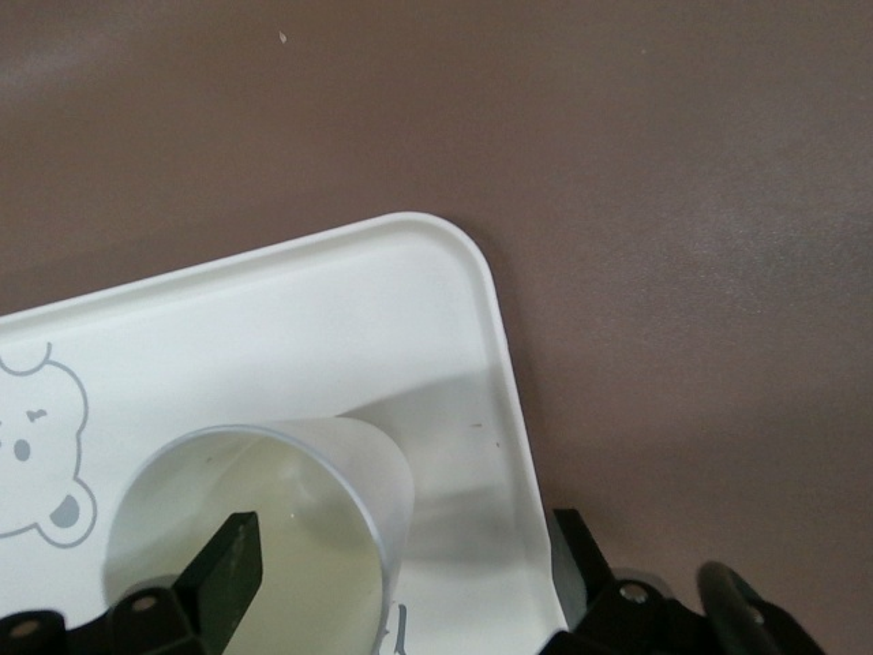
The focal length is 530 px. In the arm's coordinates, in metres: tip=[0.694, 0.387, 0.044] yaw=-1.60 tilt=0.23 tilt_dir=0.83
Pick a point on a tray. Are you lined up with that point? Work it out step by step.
Tray: pixel (368, 319)
Where the gripper would land: (405, 521)
Gap right in the image ≈ -0.024 m
Gap up in the image ≈ 0.065 m
Image right, in the arm's axes = (cos(yaw), sin(yaw)) = (cos(-1.60), sin(-1.60)) = (-0.029, -1.000)
Image up, in the arm's axes = (-sin(yaw), cos(yaw)) = (1.000, -0.029)
Move = gap right × image right + gap up × image up = -0.024 × (-0.029, -1.000) + 0.065 × (1.000, -0.029) = (0.066, 0.022) m
Goal = tip + move = (0.694, 0.387) + (0.066, 0.022) = (0.760, 0.409) m
Distance to move = √(0.066² + 0.022²) = 0.070 m
Lined up (within 0.02 m)? 0.070 ≥ 0.02, so no
